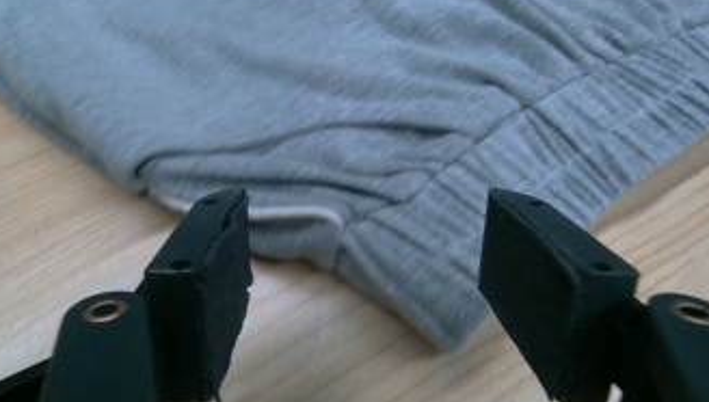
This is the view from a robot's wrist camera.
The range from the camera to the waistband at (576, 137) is 6.7 inches.
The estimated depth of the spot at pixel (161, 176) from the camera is 5.1 inches.
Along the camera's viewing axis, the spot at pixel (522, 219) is 3.4 inches out.
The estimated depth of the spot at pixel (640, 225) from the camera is 6.5 inches.
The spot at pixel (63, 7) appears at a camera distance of 7.1 inches.
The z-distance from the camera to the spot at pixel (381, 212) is 5.7 inches.
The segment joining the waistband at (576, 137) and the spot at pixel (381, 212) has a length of 3.1 inches.
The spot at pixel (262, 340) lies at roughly 4.9 inches from the camera.
